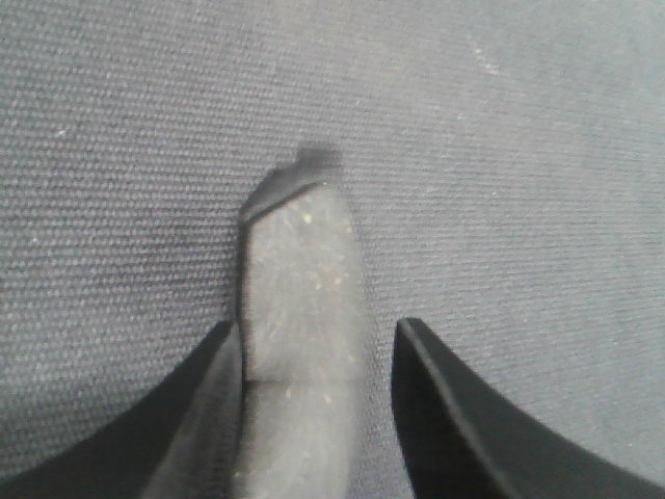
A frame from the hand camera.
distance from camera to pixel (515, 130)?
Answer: roughly 8.9 inches
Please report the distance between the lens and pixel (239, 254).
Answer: roughly 6.2 inches
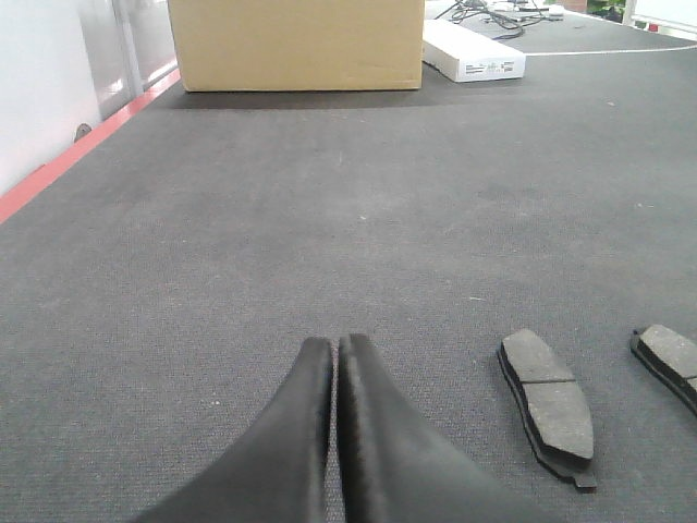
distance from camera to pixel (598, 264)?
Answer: roughly 18.1 inches
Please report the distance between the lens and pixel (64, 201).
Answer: roughly 24.1 inches
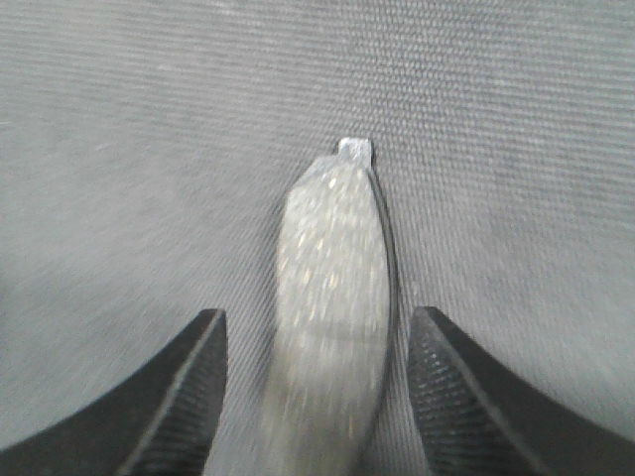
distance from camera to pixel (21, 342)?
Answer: roughly 7.5 inches
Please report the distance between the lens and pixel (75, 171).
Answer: roughly 7.4 inches
